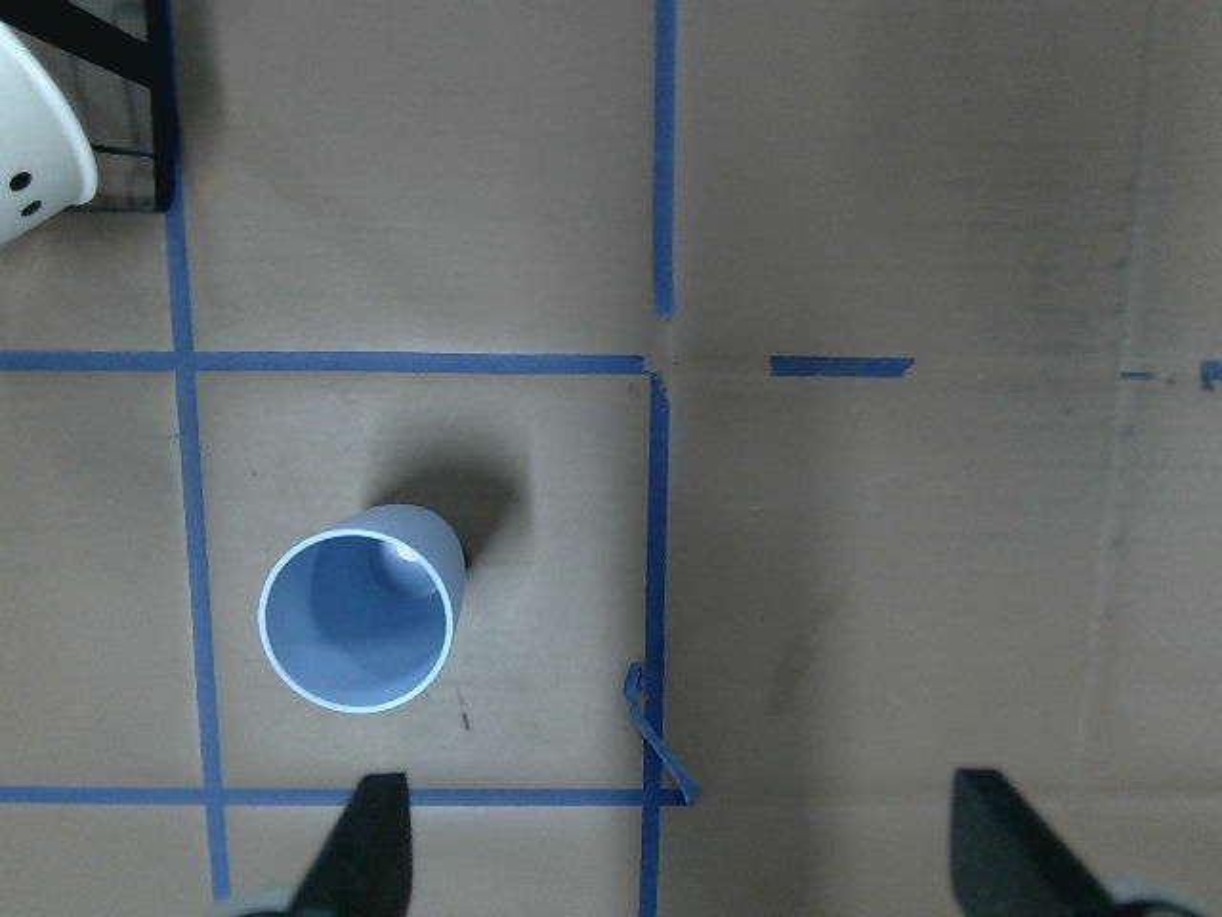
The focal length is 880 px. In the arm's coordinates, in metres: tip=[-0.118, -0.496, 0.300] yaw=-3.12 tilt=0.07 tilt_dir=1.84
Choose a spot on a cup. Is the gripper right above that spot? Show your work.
Cup: pixel (358, 606)
Going straight down, the gripper lands at: (630, 473)
Offset right in the picture ≈ -0.136 m
Offset up in the picture ≈ -0.059 m
Picture right, in the arm's axes = (cos(yaw), sin(yaw)) = (cos(-3.12), sin(-3.12)) = (-1.000, -0.022)
Picture up, in the arm's axes = (-sin(yaw), cos(yaw)) = (0.022, -1.000)
Move = offset right × picture right + offset up × picture up = -0.136 × (-1.000, -0.022) + (-0.059) × (0.022, -1.000) = (0.135, 0.062) m
Target = tip + move = (-0.118, -0.496) + (0.135, 0.062) = (0.017, -0.434) m
Distance to move = √(0.135² + 0.062²) = 0.149 m
Lined up (within 0.02 m)? 0.149 ≥ 0.02, so no
